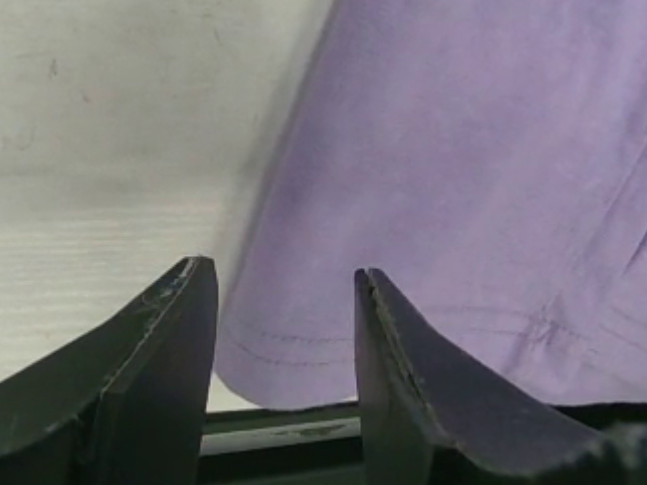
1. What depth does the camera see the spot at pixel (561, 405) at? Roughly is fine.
~0.27 meters
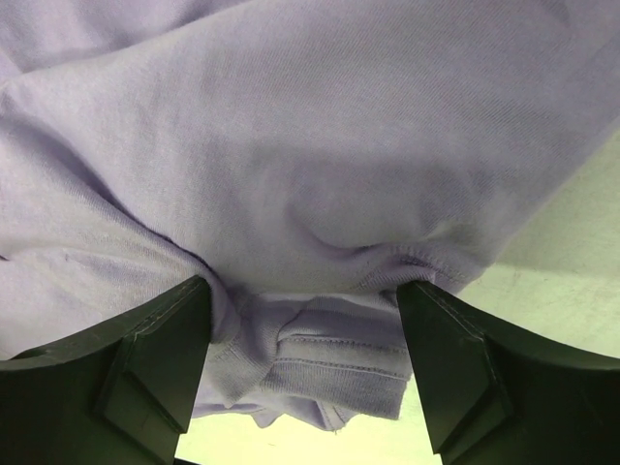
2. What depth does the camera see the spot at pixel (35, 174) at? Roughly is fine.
~0.15 meters
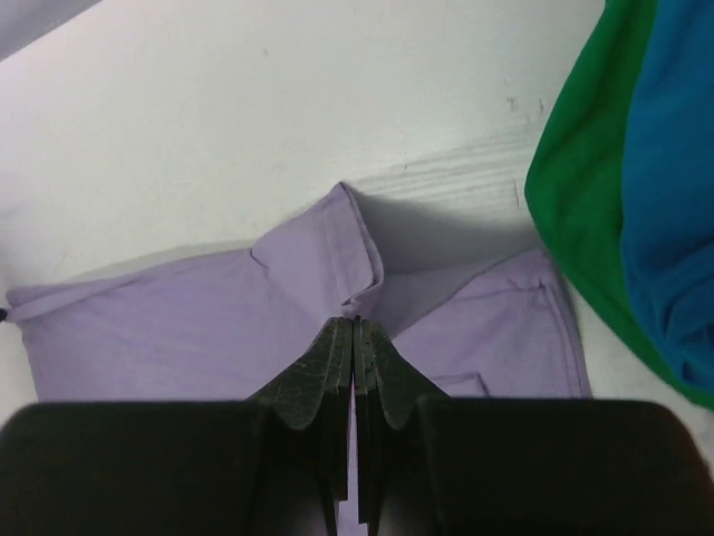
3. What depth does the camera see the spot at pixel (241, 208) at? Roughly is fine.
~0.36 meters
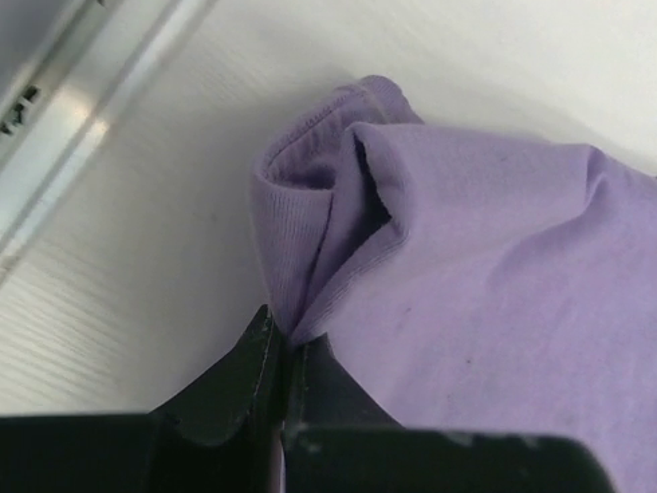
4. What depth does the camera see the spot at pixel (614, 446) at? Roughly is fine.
~0.25 meters
